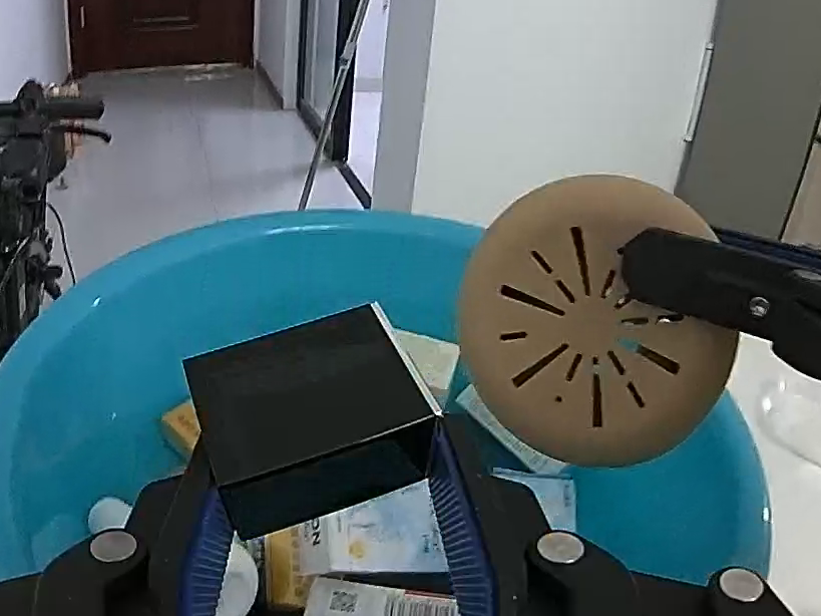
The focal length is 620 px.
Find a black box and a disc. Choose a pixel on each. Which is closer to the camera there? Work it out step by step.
Black box: at (317, 418), depth ~ 10.4 cm
Disc: at (600, 378), depth ~ 15.1 cm
Compare the depths: 10.4 < 15.1
Answer: black box
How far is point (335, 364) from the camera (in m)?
0.11
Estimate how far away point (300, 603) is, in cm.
21.3
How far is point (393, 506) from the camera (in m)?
0.24
